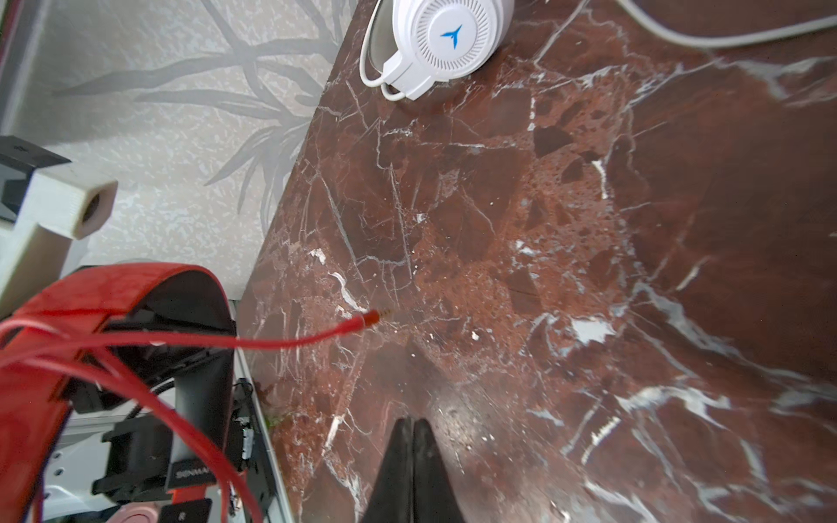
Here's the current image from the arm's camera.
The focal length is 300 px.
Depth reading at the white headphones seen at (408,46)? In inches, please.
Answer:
Approximately 10.0 in
